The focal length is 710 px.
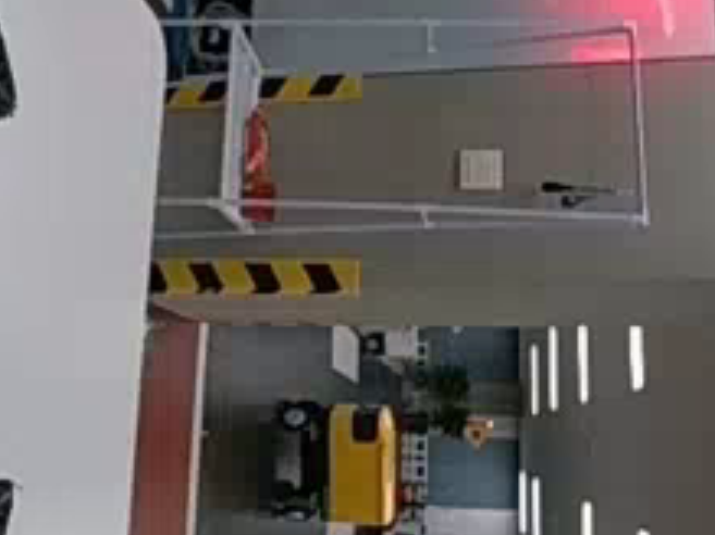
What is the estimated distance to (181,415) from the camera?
113.26 inches

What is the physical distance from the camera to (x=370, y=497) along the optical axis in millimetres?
4416

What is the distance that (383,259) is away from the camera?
86.16 inches

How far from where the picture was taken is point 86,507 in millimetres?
499

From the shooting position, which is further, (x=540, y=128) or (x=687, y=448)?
(x=687, y=448)

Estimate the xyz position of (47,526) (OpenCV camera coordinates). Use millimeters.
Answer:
(-207, 173, 447)

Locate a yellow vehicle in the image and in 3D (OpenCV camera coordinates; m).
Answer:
(360, 464), at (0.013, 1.257, 4.463)

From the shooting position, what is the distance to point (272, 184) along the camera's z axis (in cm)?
224.6

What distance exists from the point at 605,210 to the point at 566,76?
442 millimetres

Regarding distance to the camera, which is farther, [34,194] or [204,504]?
[204,504]

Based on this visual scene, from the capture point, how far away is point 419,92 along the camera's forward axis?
2.308 metres

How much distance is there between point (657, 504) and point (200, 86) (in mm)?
5126

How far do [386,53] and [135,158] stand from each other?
1.892 meters

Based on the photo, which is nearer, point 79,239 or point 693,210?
point 79,239

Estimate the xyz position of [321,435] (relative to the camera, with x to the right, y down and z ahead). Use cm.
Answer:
(-24.8, 112.6, 468.5)

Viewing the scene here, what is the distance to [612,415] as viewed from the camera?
24.218ft

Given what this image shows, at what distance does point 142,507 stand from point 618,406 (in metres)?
5.690

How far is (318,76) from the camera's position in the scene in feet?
7.770
